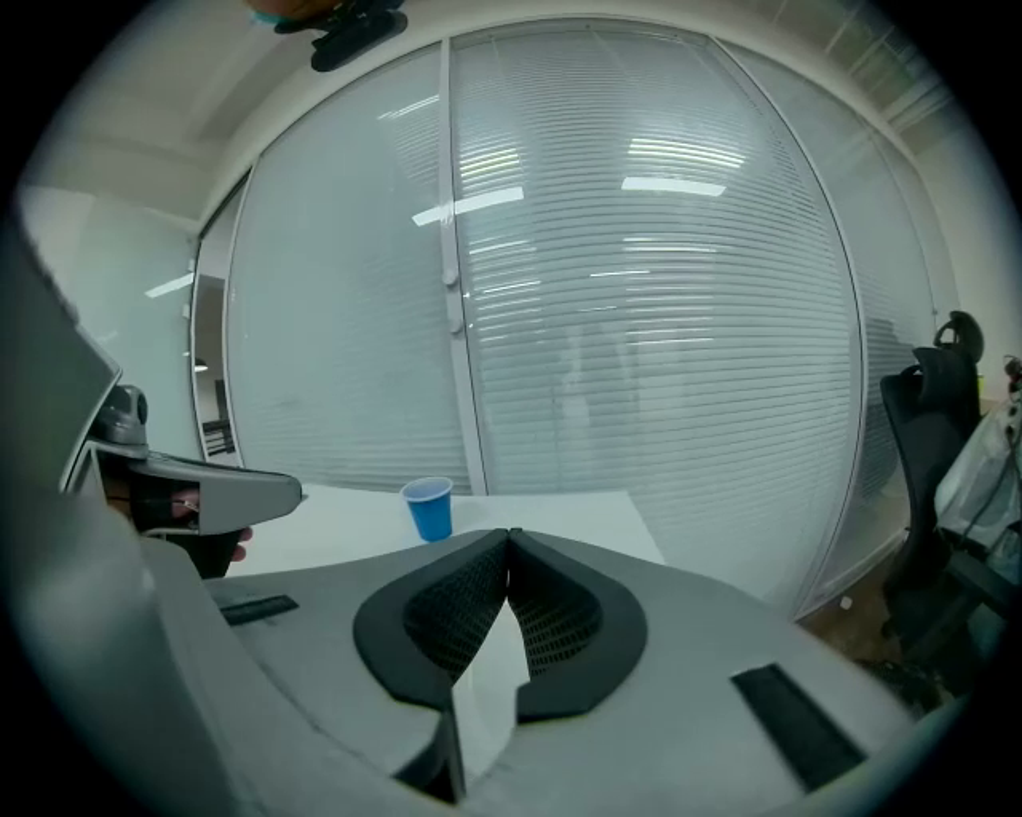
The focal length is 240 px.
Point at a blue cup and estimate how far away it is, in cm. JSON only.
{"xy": [427, 508], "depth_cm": 28.7}
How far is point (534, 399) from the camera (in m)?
0.469
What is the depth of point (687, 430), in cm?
42.5
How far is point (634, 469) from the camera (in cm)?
45.3
